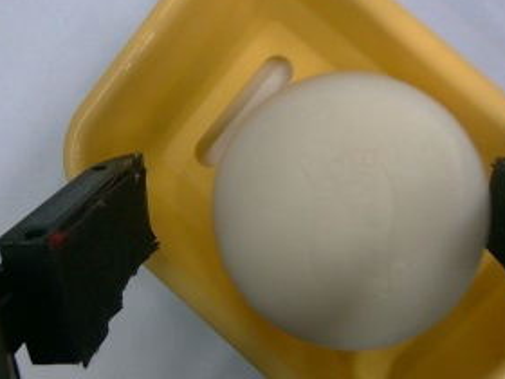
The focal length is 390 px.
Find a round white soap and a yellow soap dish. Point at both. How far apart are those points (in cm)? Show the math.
Round white soap: pixel (348, 208), depth ≈ 8.4 cm
Yellow soap dish: pixel (141, 98), depth ≈ 11.3 cm
Gap in the image plane ≈ 6.2 cm
Depth gap = 11.3 - 8.4 = 2.9 cm
Straight-line distance = √(gap in the image plane² + depth gap²) = √(6.2² + 2.9²) = 6.8 cm
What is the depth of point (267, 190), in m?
0.087
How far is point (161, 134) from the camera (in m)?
0.128
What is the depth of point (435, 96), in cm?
9.9
